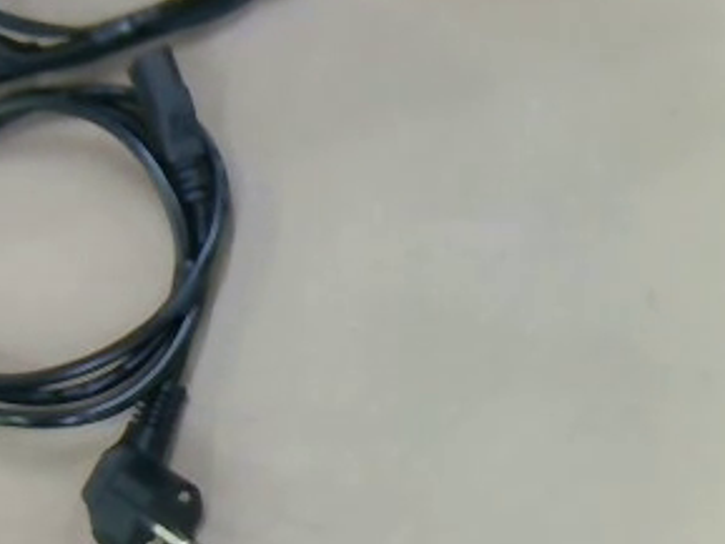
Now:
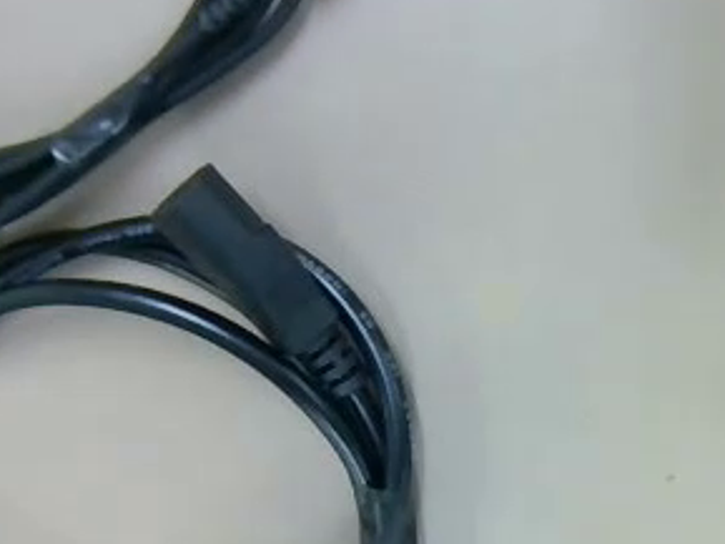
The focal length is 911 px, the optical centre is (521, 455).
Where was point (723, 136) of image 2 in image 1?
[467, 118]
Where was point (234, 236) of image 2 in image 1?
[167, 83]
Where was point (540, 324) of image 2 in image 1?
[323, 203]
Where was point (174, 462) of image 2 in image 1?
[76, 242]
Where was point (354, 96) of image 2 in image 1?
[264, 56]
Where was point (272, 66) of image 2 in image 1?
[225, 30]
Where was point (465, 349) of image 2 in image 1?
[274, 209]
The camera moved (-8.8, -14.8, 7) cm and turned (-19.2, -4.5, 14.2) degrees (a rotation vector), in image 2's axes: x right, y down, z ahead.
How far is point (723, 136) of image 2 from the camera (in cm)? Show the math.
In image 1: (467, 118)
Lens distortion: too large to triangulate
Estimated depth ≈ 20.2 cm
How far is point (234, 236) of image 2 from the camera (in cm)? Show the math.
In image 1: (167, 83)
Lens distortion: too large to triangulate
Estimated depth ≈ 18.0 cm
